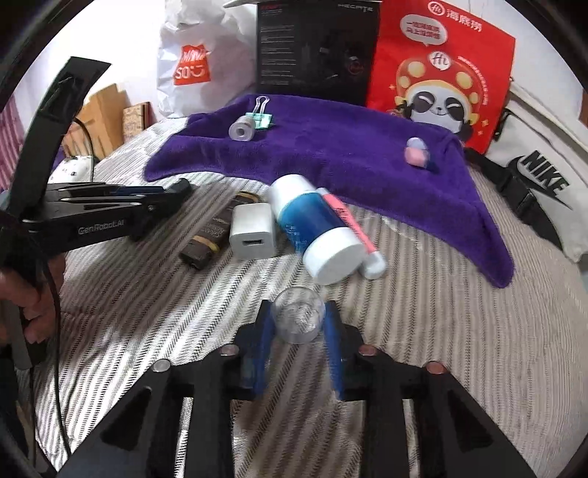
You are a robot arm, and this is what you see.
In this image, which is closer: point (302, 373) or point (188, 281)? Reply in plain English.

Of point (302, 373) and point (188, 281), the lower depth value goes to point (302, 373).

In this image, which is closer: point (237, 151) or point (186, 267)? Reply in plain English.

Of point (237, 151) and point (186, 267), the lower depth value goes to point (186, 267).

In this image, which is closer: point (329, 238) or point (301, 403)? Reply in plain English.

Of point (329, 238) and point (301, 403), the lower depth value goes to point (301, 403).

what is distance between point (302, 373) and point (186, 267)
Reply in plain English.

The actual distance between point (302, 373) and point (186, 267) is close to 10.3cm.

Please compute the straight-line distance between point (188, 281) and point (301, 403). Reply in plain English.

Measured in 3D, the distance from point (188, 281) to point (301, 403) is 10.2cm.

Taking depth into account, what's the distance between point (329, 238) and point (237, 151)? Reply in plain English.

As the crow flies, point (329, 238) to point (237, 151) is 13.2cm.

Quick one: depth of point (322, 137)? Reply in plain English.

Point (322, 137) appears at a camera distance of 27.1cm.

